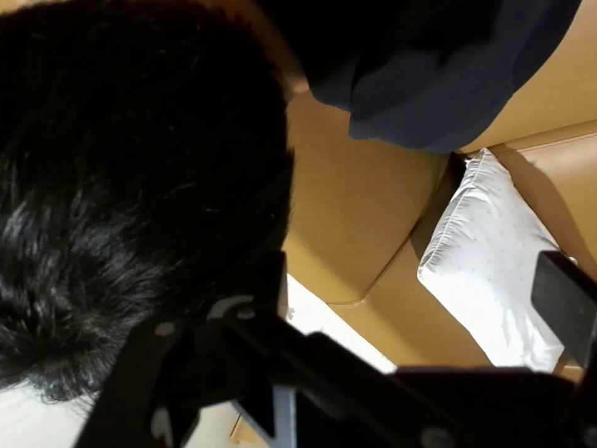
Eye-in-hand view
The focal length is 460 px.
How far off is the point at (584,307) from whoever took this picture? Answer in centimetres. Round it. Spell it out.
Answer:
Thirteen centimetres
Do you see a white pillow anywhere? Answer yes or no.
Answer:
Yes
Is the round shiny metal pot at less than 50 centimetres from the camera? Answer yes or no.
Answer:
No round shiny metal pot in view
